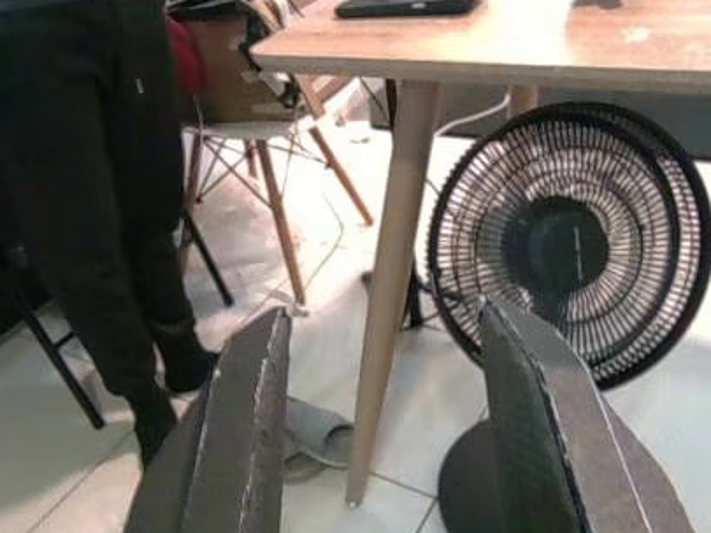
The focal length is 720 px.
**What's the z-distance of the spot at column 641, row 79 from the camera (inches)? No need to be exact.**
25 inches

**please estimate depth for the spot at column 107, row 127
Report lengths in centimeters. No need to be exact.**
97 centimeters

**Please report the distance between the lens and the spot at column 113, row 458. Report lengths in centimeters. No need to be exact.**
123 centimeters

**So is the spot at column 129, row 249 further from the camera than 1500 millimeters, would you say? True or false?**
false

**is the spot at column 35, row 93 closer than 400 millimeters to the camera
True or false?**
false

